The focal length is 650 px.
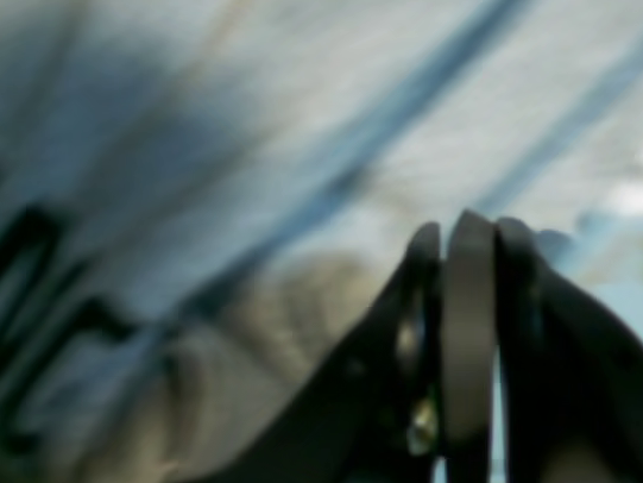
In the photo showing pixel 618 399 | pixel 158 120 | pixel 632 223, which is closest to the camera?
pixel 618 399

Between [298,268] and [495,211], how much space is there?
0.174ft

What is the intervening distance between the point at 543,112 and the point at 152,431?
130 millimetres

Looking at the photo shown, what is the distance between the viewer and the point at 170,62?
0.202m

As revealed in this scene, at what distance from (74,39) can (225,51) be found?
0.158 feet

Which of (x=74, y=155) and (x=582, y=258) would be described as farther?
(x=74, y=155)

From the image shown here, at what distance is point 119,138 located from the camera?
8.00 inches

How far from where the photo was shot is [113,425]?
0.614 ft

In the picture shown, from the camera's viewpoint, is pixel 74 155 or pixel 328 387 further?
pixel 74 155

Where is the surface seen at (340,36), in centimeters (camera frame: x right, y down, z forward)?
(0.6, -5.5, 18.4)

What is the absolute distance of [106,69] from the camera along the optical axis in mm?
210

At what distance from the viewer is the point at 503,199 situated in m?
0.158

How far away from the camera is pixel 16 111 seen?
8.59 inches

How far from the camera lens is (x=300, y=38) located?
0.619ft

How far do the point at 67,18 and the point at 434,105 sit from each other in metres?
0.115

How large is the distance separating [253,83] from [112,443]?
0.337 ft

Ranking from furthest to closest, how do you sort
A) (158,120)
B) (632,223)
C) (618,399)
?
1. (158,120)
2. (632,223)
3. (618,399)

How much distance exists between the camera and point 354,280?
169 mm

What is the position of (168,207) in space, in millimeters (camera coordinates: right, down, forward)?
(-39, -9, 193)

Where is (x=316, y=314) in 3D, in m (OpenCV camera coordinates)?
(0.000, 0.019, 0.171)

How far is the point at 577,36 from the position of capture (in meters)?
0.159

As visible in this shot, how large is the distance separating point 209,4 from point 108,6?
32 millimetres

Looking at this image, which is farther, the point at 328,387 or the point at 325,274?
the point at 325,274
